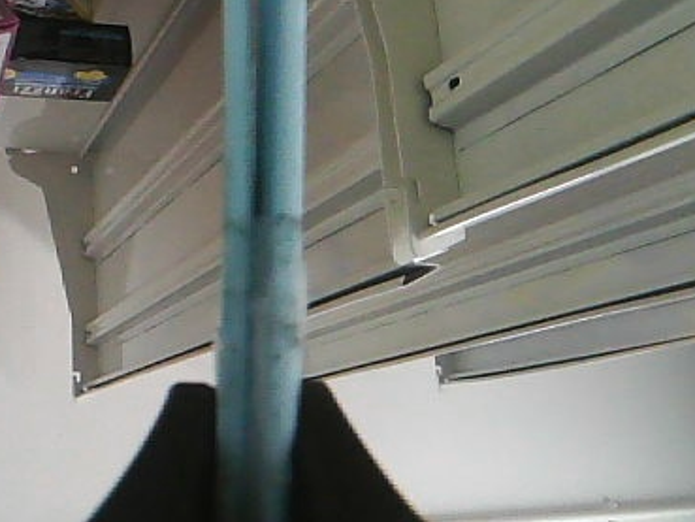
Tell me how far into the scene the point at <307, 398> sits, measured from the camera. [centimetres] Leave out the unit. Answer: 11.1
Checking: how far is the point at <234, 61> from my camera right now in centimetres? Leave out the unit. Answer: 9.5
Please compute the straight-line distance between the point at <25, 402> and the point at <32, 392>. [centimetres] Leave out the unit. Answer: 1.7
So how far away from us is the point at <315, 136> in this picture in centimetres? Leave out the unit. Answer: 63.4
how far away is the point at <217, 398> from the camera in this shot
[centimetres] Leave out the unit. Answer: 10.0
